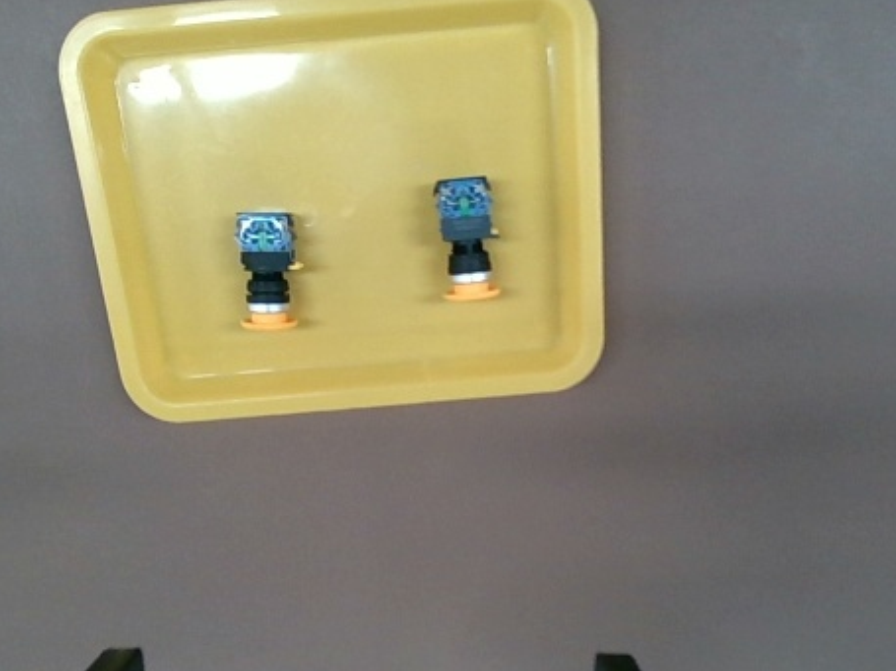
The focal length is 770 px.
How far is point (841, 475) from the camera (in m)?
0.58
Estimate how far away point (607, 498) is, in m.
0.58
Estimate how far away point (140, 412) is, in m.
0.57
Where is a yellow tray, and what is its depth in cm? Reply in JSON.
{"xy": [312, 105], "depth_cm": 50.5}
